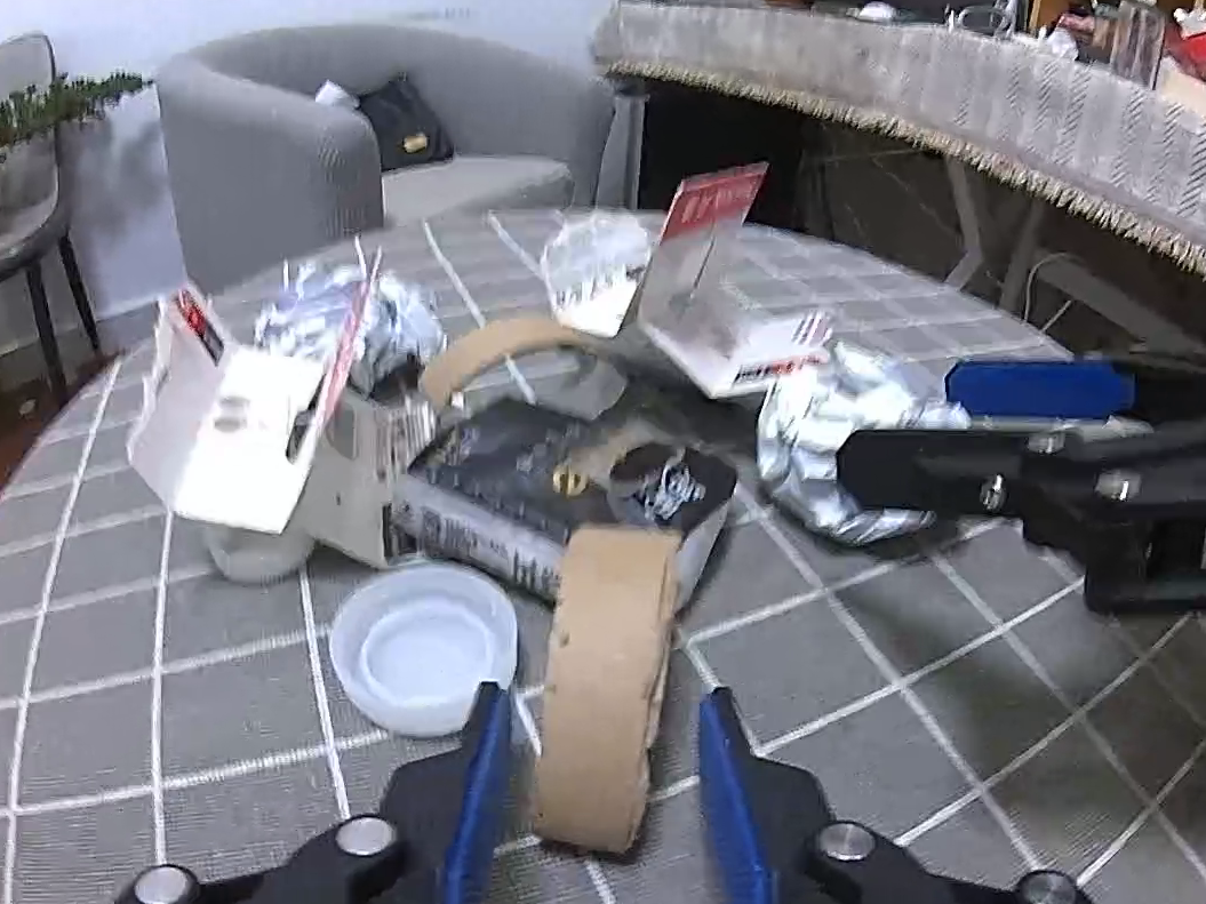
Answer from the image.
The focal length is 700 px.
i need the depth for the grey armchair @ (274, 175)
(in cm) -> 75.1 cm
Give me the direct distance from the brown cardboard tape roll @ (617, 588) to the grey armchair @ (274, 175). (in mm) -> 890 mm
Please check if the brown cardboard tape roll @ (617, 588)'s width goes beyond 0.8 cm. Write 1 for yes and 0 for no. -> 1
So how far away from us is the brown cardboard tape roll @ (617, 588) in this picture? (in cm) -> 11.9 cm
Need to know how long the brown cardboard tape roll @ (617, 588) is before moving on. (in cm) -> 5.8 cm
